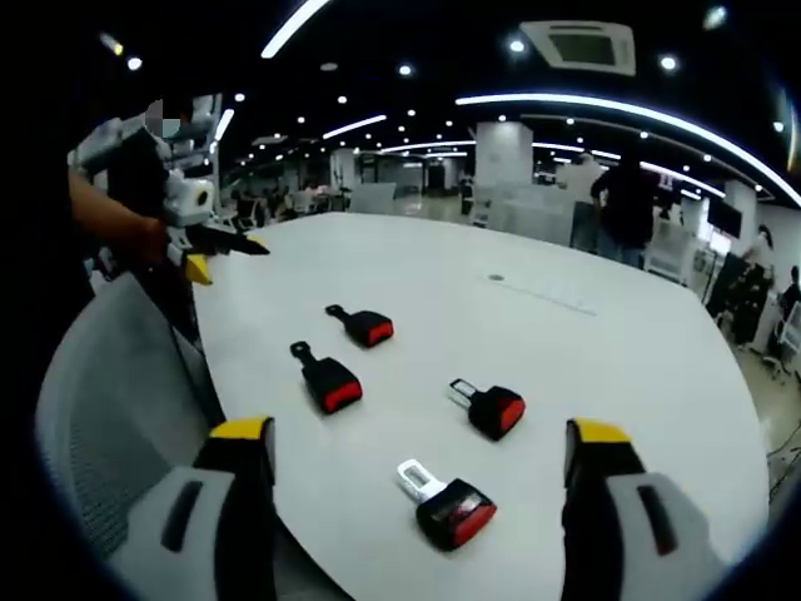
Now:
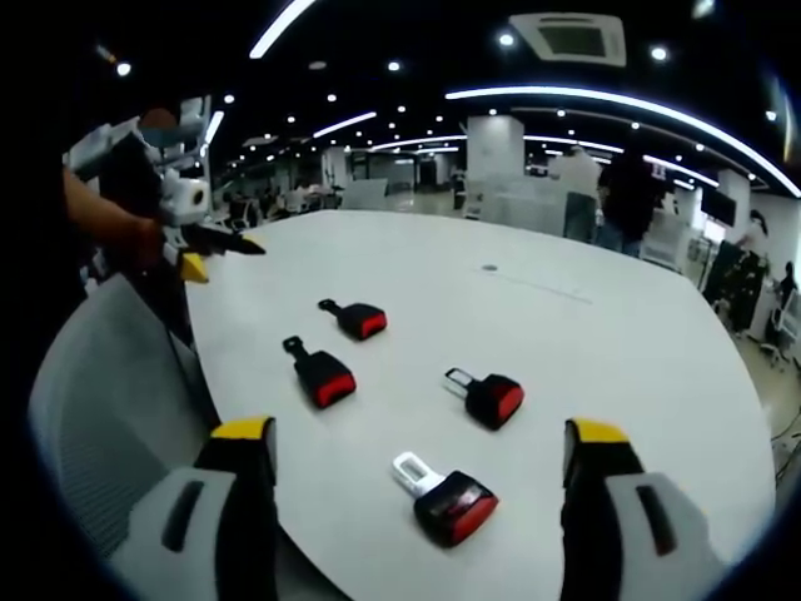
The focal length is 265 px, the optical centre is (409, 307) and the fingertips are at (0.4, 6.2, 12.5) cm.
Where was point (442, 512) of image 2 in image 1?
[443, 517]
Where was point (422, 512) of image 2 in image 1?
[424, 517]
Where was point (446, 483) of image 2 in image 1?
[447, 491]
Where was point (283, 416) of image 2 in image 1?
[290, 420]
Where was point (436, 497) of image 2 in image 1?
[437, 504]
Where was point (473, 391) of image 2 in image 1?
[476, 402]
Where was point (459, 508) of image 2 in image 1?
[459, 515]
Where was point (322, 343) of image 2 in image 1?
[329, 349]
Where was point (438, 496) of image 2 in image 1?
[440, 502]
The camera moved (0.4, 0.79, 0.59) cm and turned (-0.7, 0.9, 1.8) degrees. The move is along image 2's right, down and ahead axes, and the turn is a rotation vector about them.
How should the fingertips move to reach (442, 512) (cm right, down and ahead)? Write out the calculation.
In image 1: (443, 517)
Lens distortion: too large to triangulate
Depth by eye ≈ 13.5 cm
Right of the camera ≈ 2.2 cm
Down from the camera ≈ 13.5 cm
Offset = (right, down, depth) − fingertips = (2.2, 13.5, 13.5) − (0.4, 6.2, 12.5) = (1.8, 7.3, 1.0) cm
Between the fingers? no
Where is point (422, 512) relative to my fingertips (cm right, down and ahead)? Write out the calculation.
In image 1: (424, 517)
Lens distortion: too large to triangulate
Depth by eye ≈ 14.0 cm
Right of the camera ≈ 0.9 cm
Down from the camera ≈ 13.9 cm
Offset = (right, down, depth) − fingertips = (0.9, 13.9, 14.0) − (0.4, 6.2, 12.5) = (0.5, 7.7, 1.5) cm
Between the fingers? no
